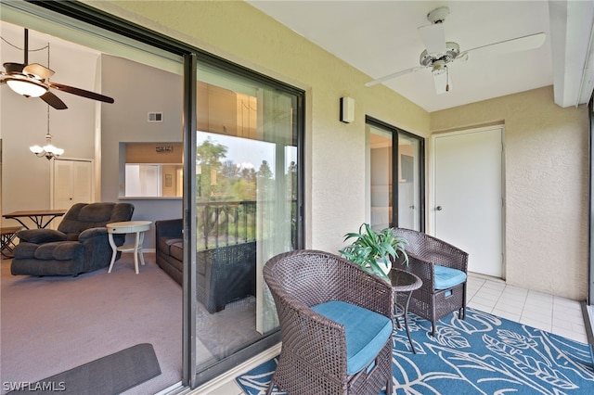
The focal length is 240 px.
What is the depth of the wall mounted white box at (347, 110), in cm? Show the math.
Edge pixels: (347, 96), (347, 123)
Physical size: about 26.9 cm
Apparent size = 123 - 96 = 27 px
Depth = focal length * physical size / apparent size = 240 * 26.9 / 27 = 239.1 cm
